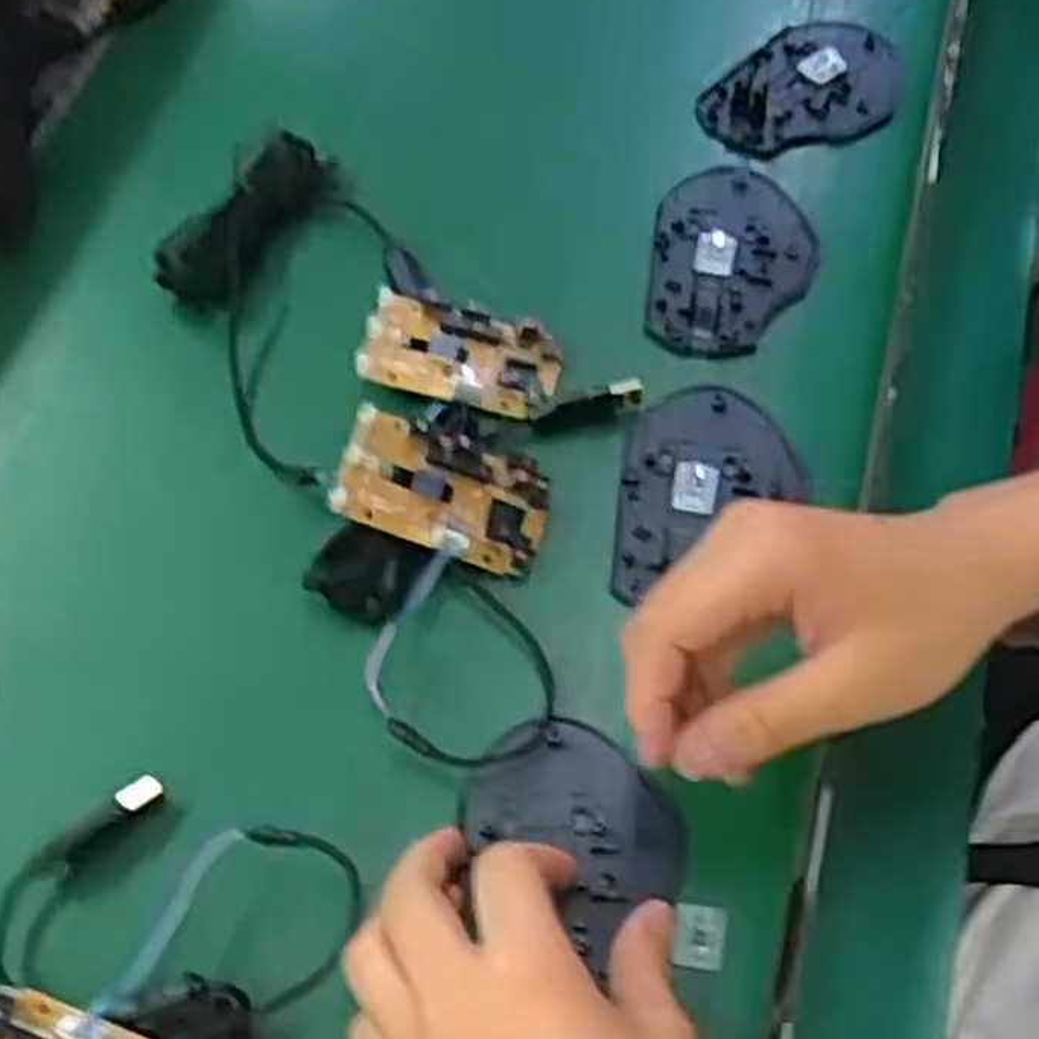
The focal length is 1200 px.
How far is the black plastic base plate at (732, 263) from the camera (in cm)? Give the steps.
Endpoints: (731, 165), (731, 358)
Actual span ≈ 8.6 cm
Span in the image = 358 - 165 = 193 px
Distance = focal length · actual span / span in the image = 1200 · 8.6 / 193 = 53.5 cm
